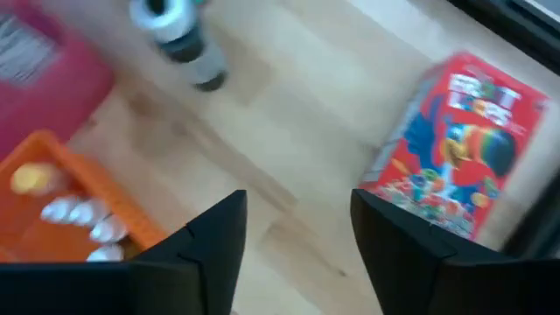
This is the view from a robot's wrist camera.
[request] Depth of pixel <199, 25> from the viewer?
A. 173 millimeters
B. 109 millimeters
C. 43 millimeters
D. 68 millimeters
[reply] A
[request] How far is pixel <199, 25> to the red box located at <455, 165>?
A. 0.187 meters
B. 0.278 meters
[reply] A
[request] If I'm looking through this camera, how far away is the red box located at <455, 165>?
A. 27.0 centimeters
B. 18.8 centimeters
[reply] B
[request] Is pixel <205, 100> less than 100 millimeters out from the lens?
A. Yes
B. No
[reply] B
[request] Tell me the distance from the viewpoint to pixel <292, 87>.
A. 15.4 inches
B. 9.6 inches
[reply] B
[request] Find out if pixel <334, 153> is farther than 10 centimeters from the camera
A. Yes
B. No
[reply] A
